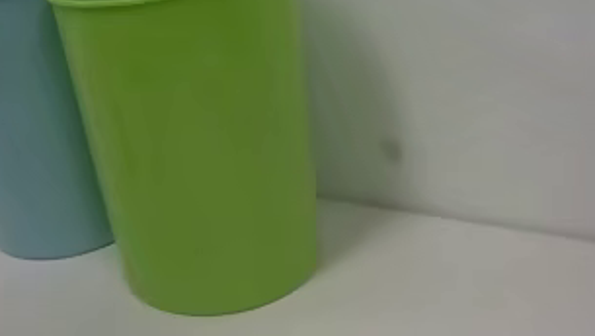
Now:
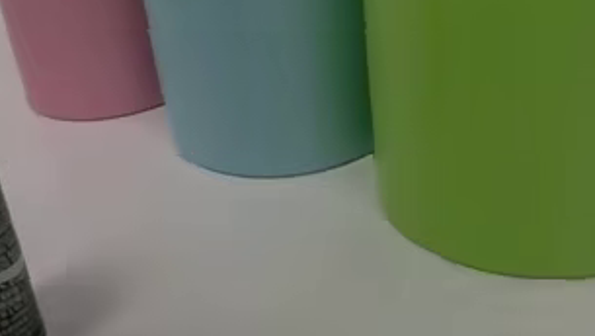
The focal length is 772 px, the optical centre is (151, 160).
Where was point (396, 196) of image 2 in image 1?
[125, 269]
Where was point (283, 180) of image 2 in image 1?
[63, 261]
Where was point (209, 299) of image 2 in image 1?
out of view
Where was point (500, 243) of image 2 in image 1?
[180, 297]
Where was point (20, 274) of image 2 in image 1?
out of view
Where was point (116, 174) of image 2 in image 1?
out of view
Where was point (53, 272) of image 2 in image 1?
out of view
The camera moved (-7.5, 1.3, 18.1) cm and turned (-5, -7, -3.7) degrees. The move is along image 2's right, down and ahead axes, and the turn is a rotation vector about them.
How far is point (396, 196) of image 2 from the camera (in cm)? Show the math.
Match in image 1: (125, 269)
Lens distortion: small
Corrected for the turn = (125, 269) rotated by (5, 7, 3.7) degrees = (215, 202)
Disparity in x = 215 - 396 = -181 px
Pixels from centre = 215 - 151 = 64 px
Depth = (focal length · move right - pixels from centre · move ahead) / disparity = (772 · (-7.5) - 64 · 18.1) / (-181) = (-5790 - 1158.4) / (-181) = -6948.4 / (-181) = 38.4 cm
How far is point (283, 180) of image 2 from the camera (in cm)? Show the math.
Match in image 1: (63, 261)
Lens distortion: small
Corrected for the turn = (63, 261) rotated by (5, 7, 3.7) degrees = (154, 190)
Disparity in x = 154 - 283 = -129 px
Pixels from centre = 154 - 151 = 3 px
Depth = (focal length · move right - pixels from centre · move ahead) / disparity = (772 · (-7.5) - 3 · 18.1) / (-129) = (-5790 - 54.3) / (-129) = -5844.3 / (-129) = 45.3 cm
